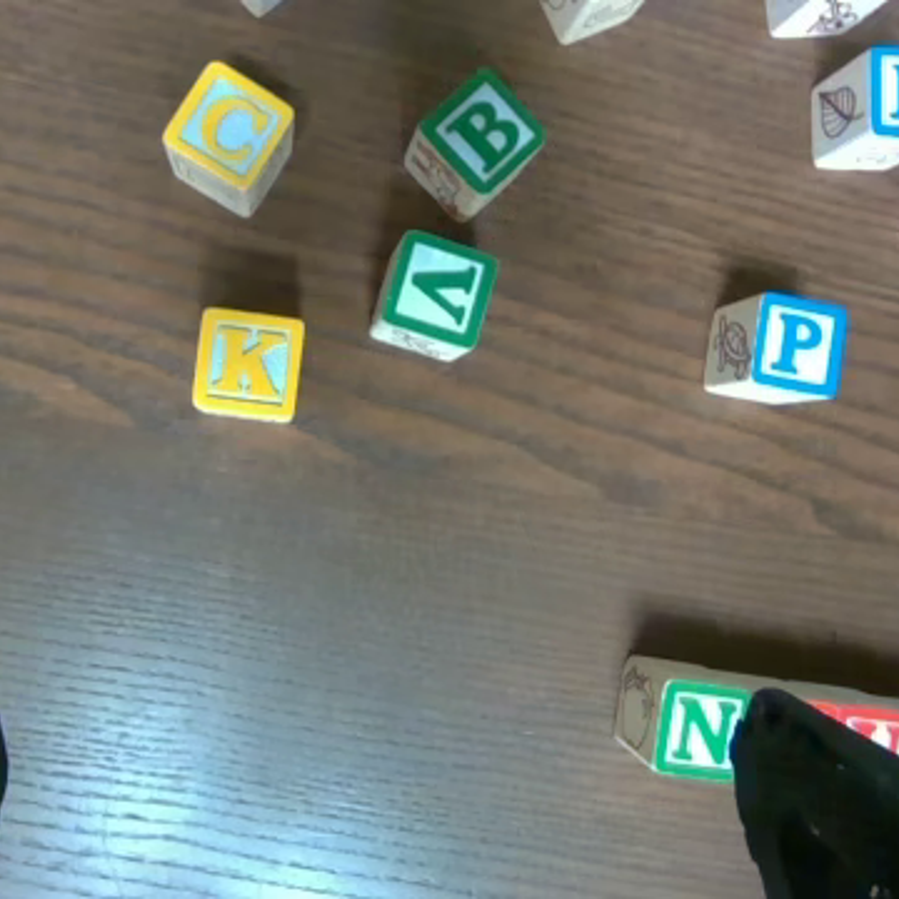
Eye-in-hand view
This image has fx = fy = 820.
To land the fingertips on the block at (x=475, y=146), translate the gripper 0.035 meters right, 0.046 meters up and 0.193 meters forward.
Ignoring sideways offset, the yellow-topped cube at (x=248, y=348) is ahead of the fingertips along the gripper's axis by 0.158 meters.
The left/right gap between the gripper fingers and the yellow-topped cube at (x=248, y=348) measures 0.033 meters left.
